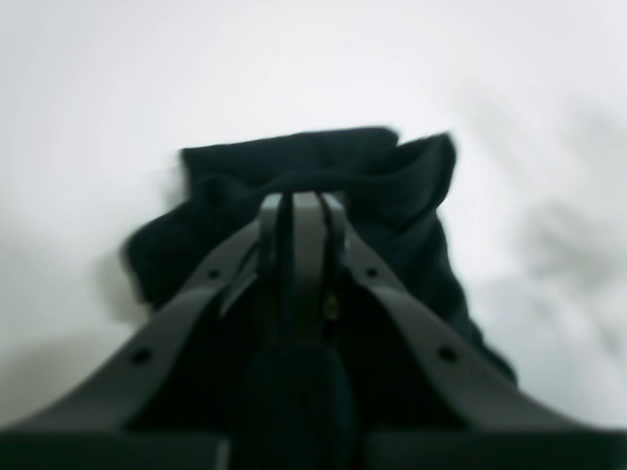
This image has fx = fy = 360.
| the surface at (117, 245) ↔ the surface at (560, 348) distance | 28.3cm |
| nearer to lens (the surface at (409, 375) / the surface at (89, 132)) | The surface at (409, 375) |
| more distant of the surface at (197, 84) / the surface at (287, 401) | The surface at (197, 84) |
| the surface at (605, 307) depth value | 23.4cm |
